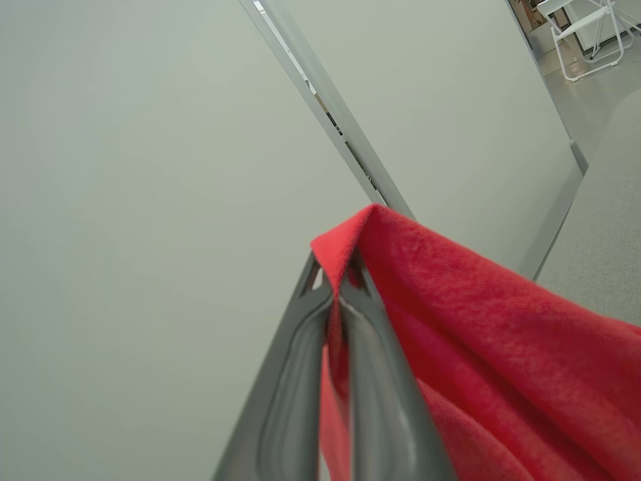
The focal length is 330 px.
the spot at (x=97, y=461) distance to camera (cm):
43.9
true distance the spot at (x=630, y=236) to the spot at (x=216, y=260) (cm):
69.6
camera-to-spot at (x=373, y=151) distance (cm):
75.0
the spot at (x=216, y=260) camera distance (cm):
55.5
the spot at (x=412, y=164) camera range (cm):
80.0
